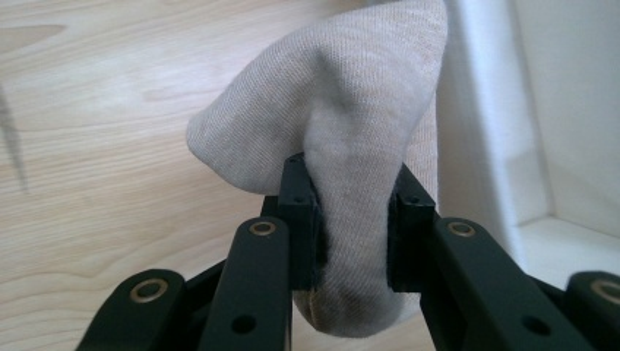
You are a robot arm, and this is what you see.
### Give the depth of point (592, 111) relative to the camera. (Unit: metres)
0.194m

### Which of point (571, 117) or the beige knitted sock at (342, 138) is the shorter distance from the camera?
The beige knitted sock at (342, 138)

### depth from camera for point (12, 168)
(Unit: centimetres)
20.1cm

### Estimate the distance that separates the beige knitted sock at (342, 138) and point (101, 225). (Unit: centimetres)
19.9cm

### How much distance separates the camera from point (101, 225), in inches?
8.3in

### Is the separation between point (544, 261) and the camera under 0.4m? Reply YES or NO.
YES

